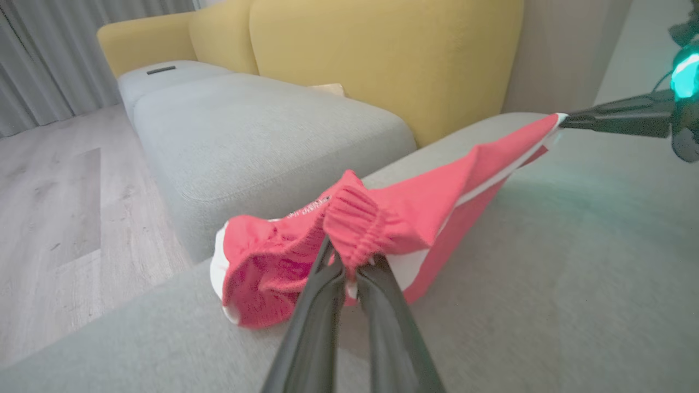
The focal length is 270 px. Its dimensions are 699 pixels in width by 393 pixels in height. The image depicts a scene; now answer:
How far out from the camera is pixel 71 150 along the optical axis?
1.682m

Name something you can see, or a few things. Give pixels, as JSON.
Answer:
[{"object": "garment", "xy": [431, 199]}]

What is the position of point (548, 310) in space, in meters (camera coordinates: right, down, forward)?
(0.143, 0.074, 0.188)

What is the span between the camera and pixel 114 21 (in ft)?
7.800

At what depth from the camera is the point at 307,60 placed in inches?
38.69

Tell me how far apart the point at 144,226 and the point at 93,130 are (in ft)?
5.721

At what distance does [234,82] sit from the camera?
1043mm

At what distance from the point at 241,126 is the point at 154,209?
2.283 ft

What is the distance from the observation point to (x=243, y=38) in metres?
1.318

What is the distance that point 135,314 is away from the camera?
23.5 centimetres

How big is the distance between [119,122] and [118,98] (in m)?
0.906

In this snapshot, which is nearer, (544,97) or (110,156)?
(544,97)

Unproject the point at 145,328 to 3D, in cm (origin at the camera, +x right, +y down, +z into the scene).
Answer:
(-17.2, 10.2, 21.8)

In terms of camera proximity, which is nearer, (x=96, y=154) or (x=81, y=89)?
(x=96, y=154)

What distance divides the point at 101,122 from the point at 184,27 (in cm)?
106.5

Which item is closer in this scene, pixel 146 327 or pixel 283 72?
pixel 146 327

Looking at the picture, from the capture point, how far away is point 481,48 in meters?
0.599

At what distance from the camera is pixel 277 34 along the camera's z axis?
1.070 m
